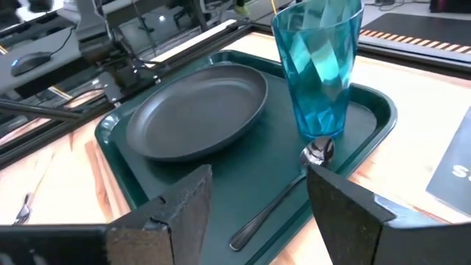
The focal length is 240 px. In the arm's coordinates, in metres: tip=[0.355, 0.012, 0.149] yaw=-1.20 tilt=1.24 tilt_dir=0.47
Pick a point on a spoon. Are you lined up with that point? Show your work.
Spoon: pixel (283, 194)
Going straight down, the gripper lands: below the image
Error right in the image ≈ -0.003 m
Error up in the image ≈ 0.099 m
Image right, in the arm's axes = (cos(yaw), sin(yaw)) = (cos(-1.20), sin(-1.20)) = (0.362, -0.932)
Image up, in the arm's axes = (-sin(yaw), cos(yaw)) = (0.932, 0.362)
Move = error right · image right + error up · image up = -0.003 · (0.362, -0.932) + 0.099 · (0.932, 0.362) = (0.091, 0.039) m
New position = tip + move = (0.355, 0.012) + (0.091, 0.039) = (0.446, 0.051) m
Distance to move = √(0.091² + 0.039²) = 0.099 m
Lined up (within 0.02 m)? 0.099 ≥ 0.02, so no
